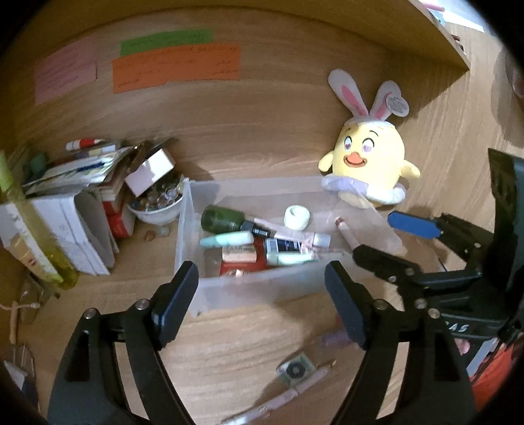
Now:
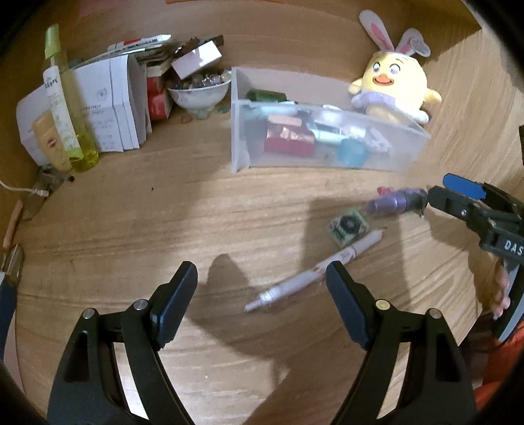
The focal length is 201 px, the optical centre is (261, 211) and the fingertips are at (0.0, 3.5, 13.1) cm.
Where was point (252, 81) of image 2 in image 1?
[209, 195]
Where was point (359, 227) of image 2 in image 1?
[304, 371]
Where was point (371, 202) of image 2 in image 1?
[322, 339]
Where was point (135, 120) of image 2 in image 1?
[99, 252]
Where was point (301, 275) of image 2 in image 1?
[252, 410]
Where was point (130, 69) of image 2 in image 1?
[81, 207]
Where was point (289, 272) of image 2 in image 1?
[244, 407]
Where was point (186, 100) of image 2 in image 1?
[146, 219]
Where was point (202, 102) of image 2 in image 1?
[161, 220]
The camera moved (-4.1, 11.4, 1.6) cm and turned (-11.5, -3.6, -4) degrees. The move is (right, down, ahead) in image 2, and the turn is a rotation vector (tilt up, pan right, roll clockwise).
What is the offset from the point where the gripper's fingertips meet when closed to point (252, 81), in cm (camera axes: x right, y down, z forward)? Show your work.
Match in image 1: (209, 195)
Lens distortion: too large to triangulate
Depth ≈ 26.2 cm
Right of the camera ≈ -1.3 cm
Down from the camera ≈ -19.9 cm
From the fingertips = (right, down, depth) - fingertips = (-1.3, -19.9, 26.2) - (0.0, 3.5, 13.1) = (-1.3, -23.4, 13.1) cm
Between the fingers? no
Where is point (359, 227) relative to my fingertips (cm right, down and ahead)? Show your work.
Match in image 1: (304, 371)
Lens distortion: too large to triangulate
Depth ≈ 15.8 cm
Right of the camera ≈ 8.4 cm
Down from the camera ≈ 1.4 cm
From the fingertips = (right, down, depth) - fingertips = (8.4, 1.4, 15.8) - (0.0, 3.5, 13.1) = (8.4, -2.1, 2.7) cm
Between the fingers? no
